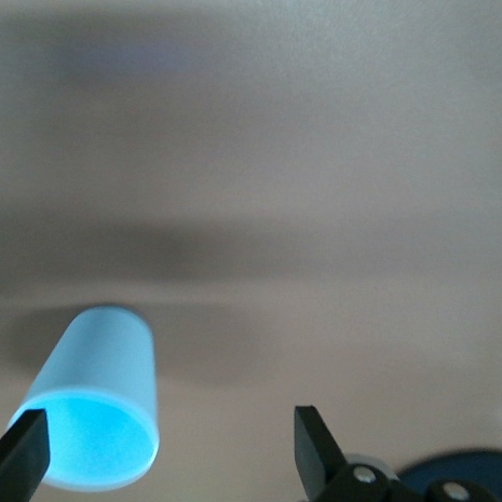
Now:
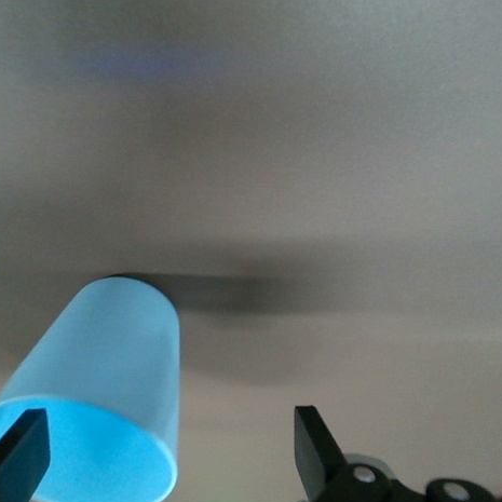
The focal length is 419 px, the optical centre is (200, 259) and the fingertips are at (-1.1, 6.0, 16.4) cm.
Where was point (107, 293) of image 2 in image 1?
[98, 316]
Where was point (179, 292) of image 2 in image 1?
[154, 315]
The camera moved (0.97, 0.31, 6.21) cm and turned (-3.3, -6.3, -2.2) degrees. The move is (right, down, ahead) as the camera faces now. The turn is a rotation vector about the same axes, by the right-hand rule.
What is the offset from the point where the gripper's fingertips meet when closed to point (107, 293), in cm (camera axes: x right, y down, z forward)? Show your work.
Match in image 1: (98, 316)
Lens distortion: small
Without the rotation = (98, 316) rotated by (3.3, 6.3, 2.2) degrees = (145, 288)
Shift in x = 145 − 107 = 38 px
Pixels from centre = 145 − 200 = -55 px
Depth = (focal length × move right − pixels from centre × move ahead) / shift = (419 × 0.97 − (-55) × 6.21) / 38 = (406.43 − (-341.55)) / 38 = 747.98 / 38 = 19.7 cm
Right of the camera = (x − centre x) × depth / focal length = (107 − 200) × 19.7 / 419 = -4.4 cm
Down from the camera = (y − centre y) × depth / focal length = (293 − 259) × 19.7 / 419 = 1.6 cm
Offset = (right, down, depth) − fingertips = (-4.4, 1.6, 19.7) − (-1.1, 6.0, 16.4) = (-3.3, -4.4, 3.3) cm
Between the fingers? no
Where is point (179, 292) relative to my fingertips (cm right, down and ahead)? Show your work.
Match in image 1: (154, 315)
Lens distortion: small
Without the rotation = (154, 315) rotated by (3.3, 6.3, 2.2) degrees = (199, 289)
Shift in x = 199 − 179 = 20 px
Pixels from centre = 199 − 200 = -1 px
Depth = (focal length × move right − pixels from centre × move ahead) / shift = (419 × 0.97 − (-1) × 6.21) / 20 = (406.43 − (-6.21)) / 20 = 412.64 / 20 = 20.6 cm
Right of the camera = (x − centre x) × depth / focal length = (179 − 200) × 20.6 / 419 = -1.0 cm
Down from the camera = (y − centre y) × depth / focal length = (292 − 259) × 20.6 / 419 = 1.6 cm
Offset = (right, down, depth) − fingertips = (-1.0, 1.6, 20.6) − (-1.1, 6.0, 16.4) = (0.1, -4.4, 4.2) cm
Between the fingers? no
